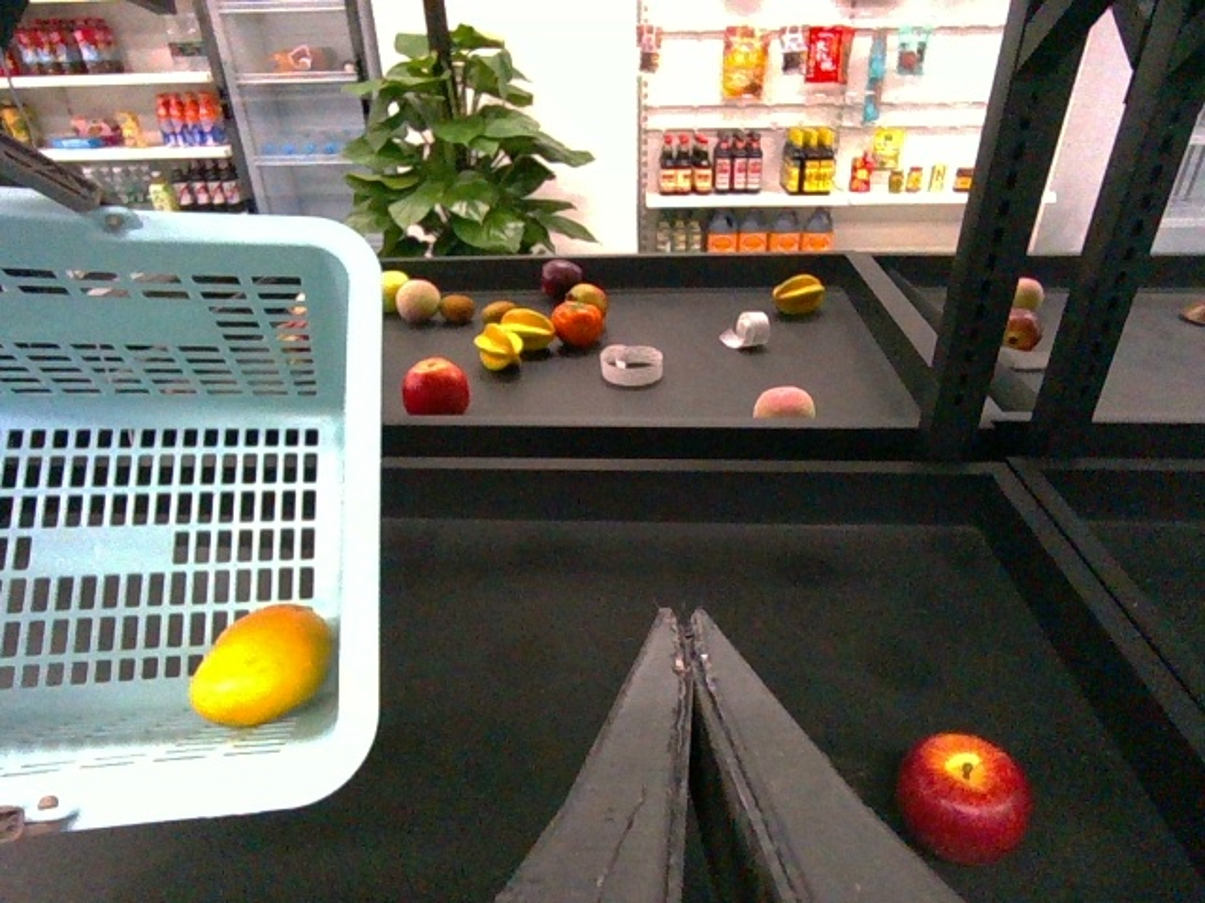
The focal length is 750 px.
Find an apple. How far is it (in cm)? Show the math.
Location: (961, 796)
Opposite edges: (897, 798), (1030, 798)
Size in pixels = 1030 − 897 = 133 px
True size ≈ 8.3 cm
Distance = focal length × true size ÷ size in pixels = 750 × 8.3 ÷ 133 = 46.8 cm
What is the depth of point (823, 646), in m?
0.682
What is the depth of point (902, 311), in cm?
124.4
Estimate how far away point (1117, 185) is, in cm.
70.4
